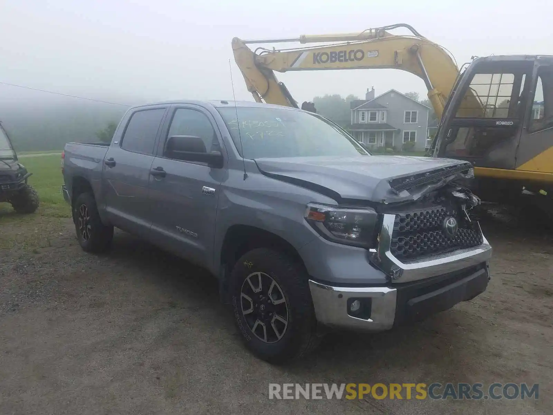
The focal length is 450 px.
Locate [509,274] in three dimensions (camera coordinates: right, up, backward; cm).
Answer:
(269, -77, -520)

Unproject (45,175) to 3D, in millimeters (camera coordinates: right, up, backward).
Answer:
(-6966, 973, -13594)

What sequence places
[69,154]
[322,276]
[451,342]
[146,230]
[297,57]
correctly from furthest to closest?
[297,57] → [69,154] → [146,230] → [451,342] → [322,276]

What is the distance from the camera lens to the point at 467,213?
3.23 m

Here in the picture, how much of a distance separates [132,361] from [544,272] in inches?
184

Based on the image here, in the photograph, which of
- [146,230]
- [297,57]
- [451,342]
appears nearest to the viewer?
[451,342]

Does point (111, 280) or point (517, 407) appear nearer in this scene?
point (517, 407)

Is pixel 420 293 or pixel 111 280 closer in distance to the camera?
pixel 420 293

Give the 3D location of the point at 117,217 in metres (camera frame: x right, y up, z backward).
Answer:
(-1.76, -0.11, -4.98)

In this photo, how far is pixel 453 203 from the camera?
320 cm

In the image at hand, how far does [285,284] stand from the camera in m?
2.89

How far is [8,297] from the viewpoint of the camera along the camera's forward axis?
4.41m

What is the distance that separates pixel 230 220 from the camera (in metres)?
3.36

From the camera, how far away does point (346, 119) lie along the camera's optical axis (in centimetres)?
1458

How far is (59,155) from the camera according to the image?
9.95m

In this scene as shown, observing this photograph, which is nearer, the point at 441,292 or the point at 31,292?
the point at 441,292

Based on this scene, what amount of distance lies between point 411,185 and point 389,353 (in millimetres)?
1307

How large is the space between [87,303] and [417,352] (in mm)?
2992

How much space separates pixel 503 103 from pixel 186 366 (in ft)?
19.4

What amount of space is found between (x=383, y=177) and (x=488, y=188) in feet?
16.6

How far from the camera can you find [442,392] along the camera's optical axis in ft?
9.39

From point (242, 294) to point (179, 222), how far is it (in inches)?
40.8

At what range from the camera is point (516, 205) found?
7461mm
